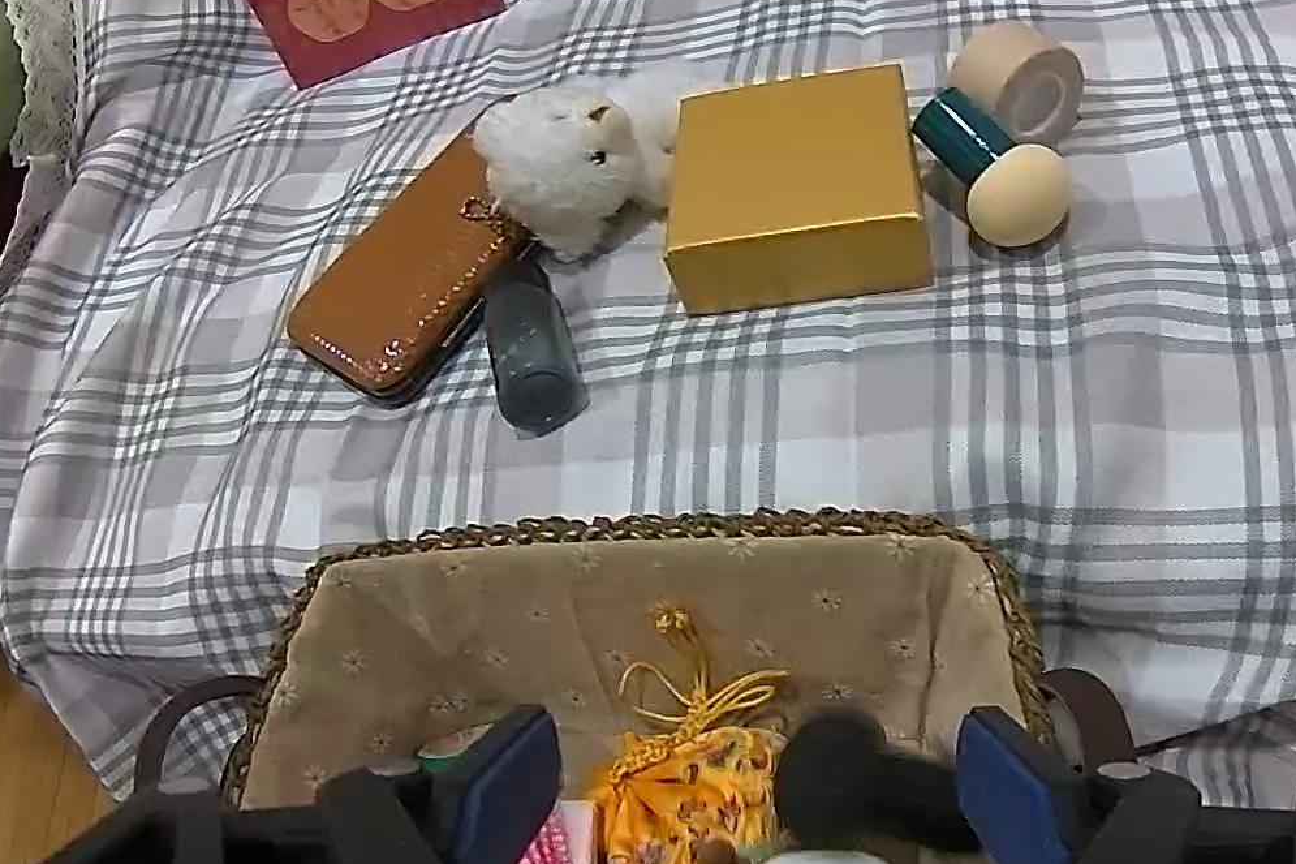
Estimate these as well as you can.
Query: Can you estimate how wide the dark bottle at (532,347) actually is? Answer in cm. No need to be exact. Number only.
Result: 3
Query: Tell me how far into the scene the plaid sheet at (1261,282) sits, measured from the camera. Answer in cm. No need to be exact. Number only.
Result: 28
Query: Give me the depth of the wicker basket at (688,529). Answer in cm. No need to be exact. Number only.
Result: 29
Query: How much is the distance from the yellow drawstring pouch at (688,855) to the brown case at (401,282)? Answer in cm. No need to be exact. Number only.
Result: 24
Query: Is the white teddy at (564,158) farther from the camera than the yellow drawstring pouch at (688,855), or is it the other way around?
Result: white teddy
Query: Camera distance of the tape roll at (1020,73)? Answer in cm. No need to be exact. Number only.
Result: 31
